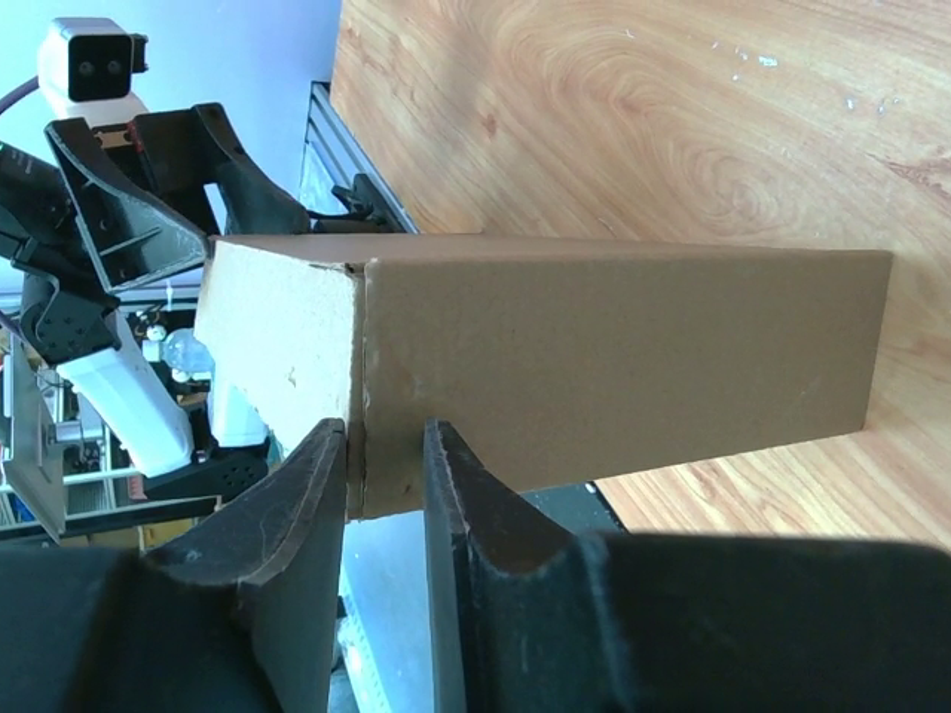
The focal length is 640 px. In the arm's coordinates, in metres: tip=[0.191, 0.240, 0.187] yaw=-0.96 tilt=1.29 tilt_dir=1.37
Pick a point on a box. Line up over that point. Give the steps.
Box: at (611, 357)
Going straight down, the gripper lands at: (853, 379)
Gap right in the image ≈ 0.012 m (measured in the arm's xy plane; from this camera angle, the point appears left of the landing spot)
Gap up in the image ≈ 0.016 m
Image right, in the arm's axes = (cos(yaw), sin(yaw)) = (cos(-0.96), sin(-0.96)) = (0.574, -0.819)
Image up, in the arm's axes = (-sin(yaw), cos(yaw)) = (0.819, 0.574)
Move = gap right × image right + gap up × image up = 0.012 × (0.574, -0.819) + 0.016 × (0.819, 0.574) = (0.020, -0.001) m
New position = tip + move = (0.191, 0.240) + (0.020, -0.001) = (0.211, 0.239) m
Distance to move = √(0.020² + (-0.001)²) = 0.02002 m
Already lined up (within 0.02 m)? 0.02002 ≥ 0.02, so no
